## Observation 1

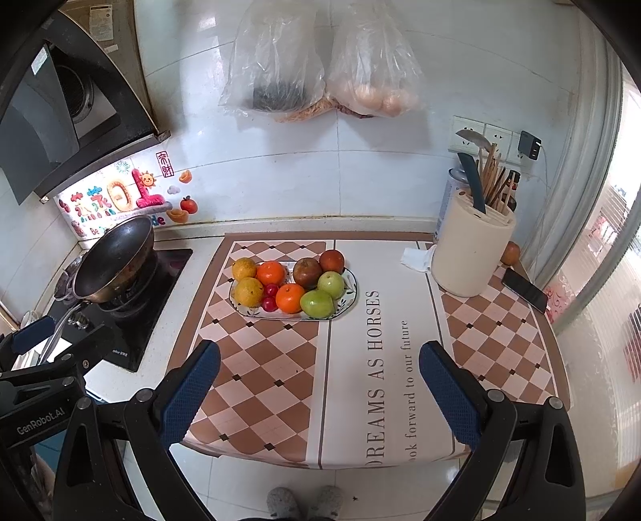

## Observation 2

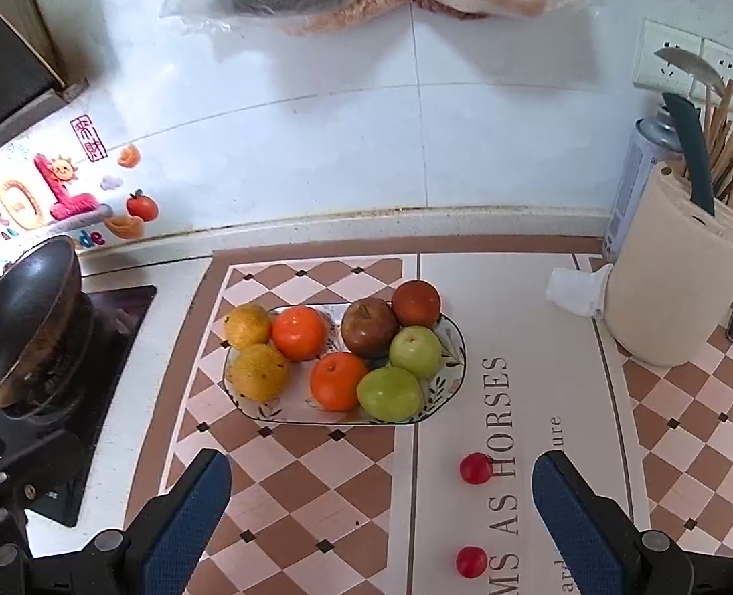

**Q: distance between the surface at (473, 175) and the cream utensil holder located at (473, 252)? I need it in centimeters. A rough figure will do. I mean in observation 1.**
15 cm

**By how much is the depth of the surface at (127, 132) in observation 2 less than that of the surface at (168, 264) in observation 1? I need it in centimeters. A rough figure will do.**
16 cm

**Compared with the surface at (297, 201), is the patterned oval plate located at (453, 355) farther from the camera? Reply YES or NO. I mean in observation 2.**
NO

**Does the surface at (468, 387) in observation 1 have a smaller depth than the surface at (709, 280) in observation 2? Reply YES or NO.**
YES

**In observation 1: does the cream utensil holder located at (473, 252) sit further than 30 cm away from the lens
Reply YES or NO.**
YES

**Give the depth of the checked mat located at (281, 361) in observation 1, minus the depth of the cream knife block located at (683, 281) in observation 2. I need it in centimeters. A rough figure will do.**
12 cm

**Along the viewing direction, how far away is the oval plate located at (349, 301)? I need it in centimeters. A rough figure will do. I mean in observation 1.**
50 cm

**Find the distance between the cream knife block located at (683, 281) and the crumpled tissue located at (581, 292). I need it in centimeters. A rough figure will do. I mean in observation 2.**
17 cm

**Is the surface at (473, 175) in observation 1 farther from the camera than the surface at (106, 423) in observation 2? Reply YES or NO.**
NO

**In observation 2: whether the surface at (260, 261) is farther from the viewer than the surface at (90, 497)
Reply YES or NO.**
YES

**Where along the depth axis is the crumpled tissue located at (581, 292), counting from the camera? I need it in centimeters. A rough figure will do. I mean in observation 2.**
49 cm

